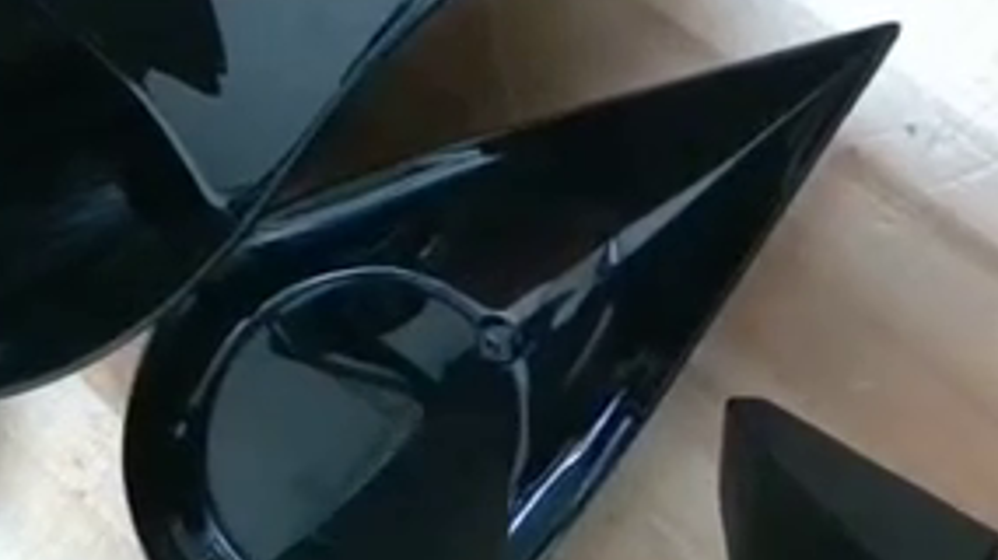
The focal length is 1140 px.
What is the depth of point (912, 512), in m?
0.079
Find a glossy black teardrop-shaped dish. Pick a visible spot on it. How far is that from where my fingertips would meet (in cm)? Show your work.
Where the fingertips would meet: pixel (617, 435), depth ≈ 10.9 cm
Glossy black teardrop-shaped dish: pixel (534, 257), depth ≈ 10.6 cm
Ahead = object depth − fingertip depth = 10.6 − 10.9 = -0.3 cm
Right of the fingertips ≈ -0.8 cm
Down from the fingertips ≈ -1.7 cm
Straight-line distance = √(ahead² + right² + down²) = √((-0.3)² + (-0.8)² + (-1.7)²) = 1.9 cm
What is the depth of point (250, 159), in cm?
13.5
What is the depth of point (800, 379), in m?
0.116
